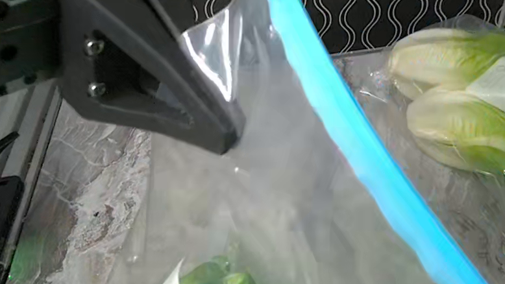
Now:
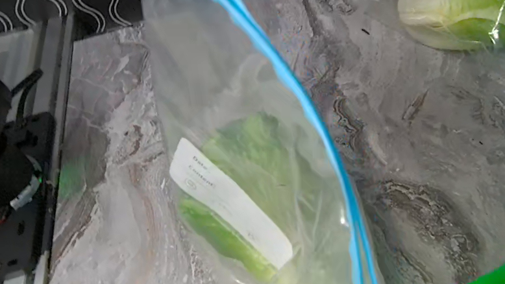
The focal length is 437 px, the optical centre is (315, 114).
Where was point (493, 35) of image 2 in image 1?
out of view
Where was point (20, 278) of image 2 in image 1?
out of view
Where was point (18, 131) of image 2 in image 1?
out of view
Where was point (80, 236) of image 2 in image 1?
out of view
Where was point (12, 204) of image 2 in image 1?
out of view
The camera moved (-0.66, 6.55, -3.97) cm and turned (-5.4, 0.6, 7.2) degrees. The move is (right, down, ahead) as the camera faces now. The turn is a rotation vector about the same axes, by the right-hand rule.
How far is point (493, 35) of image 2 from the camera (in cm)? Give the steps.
In image 1: out of view, so can't triangulate
Depth ~ 46.8 cm
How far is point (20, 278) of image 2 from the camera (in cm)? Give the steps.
In image 1: out of view, so can't triangulate
Depth ~ 42.2 cm
